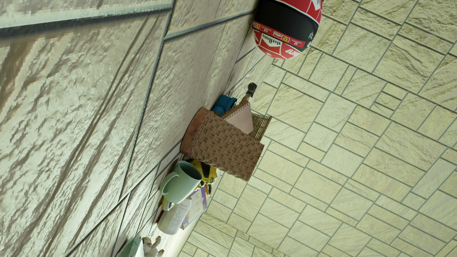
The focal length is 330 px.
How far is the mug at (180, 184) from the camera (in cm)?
92.7
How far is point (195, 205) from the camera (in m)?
1.256
